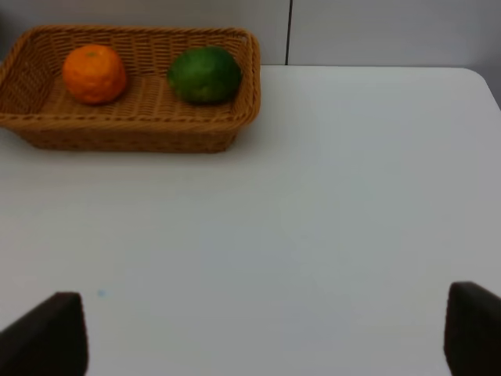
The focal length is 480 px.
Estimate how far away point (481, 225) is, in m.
0.480
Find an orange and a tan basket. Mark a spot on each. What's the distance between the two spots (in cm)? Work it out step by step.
Orange: at (95, 76), depth: about 55.6 cm
Tan basket: at (146, 121), depth: about 48.4 cm
Offset in the image plane: about 9.7 cm
Depth offset = 55.6 - 48.4 = 7.2 cm
Total distance = sqrt(offset in the image plane^2 + depth offset^2) = sqrt(9.7^2 + 7.2^2) = 12.1 cm
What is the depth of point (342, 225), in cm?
47.8
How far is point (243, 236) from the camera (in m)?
0.467
